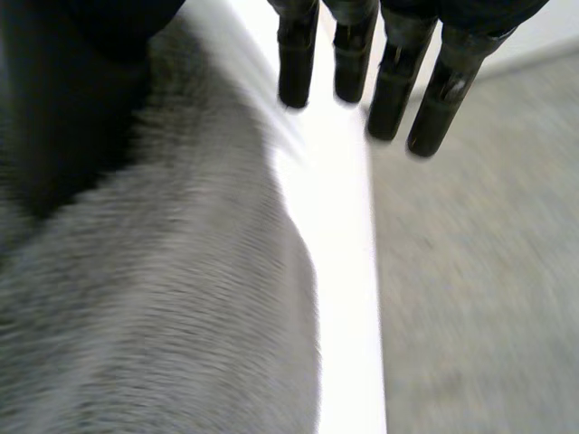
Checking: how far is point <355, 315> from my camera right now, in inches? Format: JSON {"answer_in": 20.8}
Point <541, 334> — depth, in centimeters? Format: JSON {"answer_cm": 52.3}
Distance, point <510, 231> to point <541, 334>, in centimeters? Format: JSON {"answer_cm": 16.7}
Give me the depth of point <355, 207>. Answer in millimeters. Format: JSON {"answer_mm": 631}
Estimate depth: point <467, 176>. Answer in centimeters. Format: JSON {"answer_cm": 67.6}
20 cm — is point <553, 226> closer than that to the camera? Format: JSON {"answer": false}
